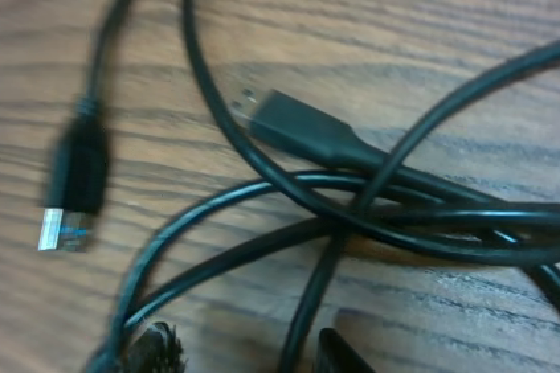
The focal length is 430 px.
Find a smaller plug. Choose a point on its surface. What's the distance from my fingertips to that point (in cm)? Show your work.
Where the fingertips would meet: at (250, 349), depth ≈ 9.5 cm
Smaller plug: at (74, 193), depth ≈ 13.5 cm
Ahead = object depth − fingertip depth = 13.5 − 9.5 = 4.0 cm
Right of the fingertips ≈ -5.5 cm
Down from the fingertips ≈ -3.4 cm
Straight-line distance = √(ahead² + right² + down²) = √(4.0² + (-5.5)² + (-3.4)²) = 7.6 cm
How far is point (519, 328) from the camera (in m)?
0.10
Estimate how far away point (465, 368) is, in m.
0.10
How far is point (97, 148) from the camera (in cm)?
14.0
